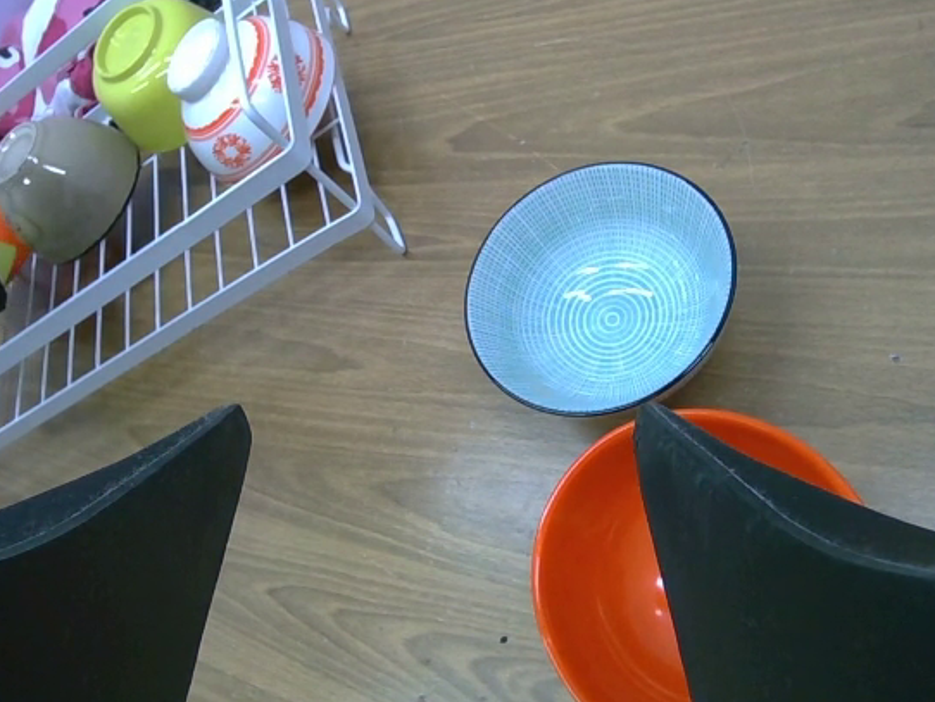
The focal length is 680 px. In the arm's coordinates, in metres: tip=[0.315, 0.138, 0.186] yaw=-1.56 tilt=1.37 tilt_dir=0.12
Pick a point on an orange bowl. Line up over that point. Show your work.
Orange bowl: at (601, 604)
Going straight down, the gripper lands at: (613, 529)
Error right in the picture ≈ -0.008 m
Error up in the picture ≈ -0.026 m
Picture right, in the arm's axes = (cos(yaw), sin(yaw)) = (cos(-1.56), sin(-1.56)) = (0.011, -1.000)
Picture up, in the arm's axes = (-sin(yaw), cos(yaw)) = (1.000, 0.011)
Move = error right × picture right + error up × picture up = -0.008 × (0.011, -1.000) + (-0.026) × (1.000, 0.011) = (-0.026, 0.008) m
New position = tip + move = (0.315, 0.138) + (-0.026, 0.008) = (0.289, 0.146) m
Distance to move = √((-0.026)² + 0.008²) = 0.027 m
Lined up before the move (within 0.02 m)? 0.027 ≥ 0.02, so no
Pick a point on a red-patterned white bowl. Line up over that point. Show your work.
Red-patterned white bowl: at (228, 144)
Going straight down, the gripper lands at: (613, 529)
Error right in the picture ≈ -0.188 m
Error up in the picture ≈ 0.228 m
Picture right, in the arm's axes = (cos(yaw), sin(yaw)) = (cos(-1.56), sin(-1.56)) = (0.011, -1.000)
Picture up, in the arm's axes = (-sin(yaw), cos(yaw)) = (1.000, 0.011)
Move = error right × picture right + error up × picture up = -0.188 × (0.011, -1.000) + 0.228 × (1.000, 0.011) = (0.226, 0.191) m
New position = tip + move = (0.315, 0.138) + (0.226, 0.191) = (0.541, 0.329) m
Distance to move = √(0.226² + 0.191²) = 0.296 m
Lined up before the move (within 0.02 m)? 0.296 ≥ 0.02, so no
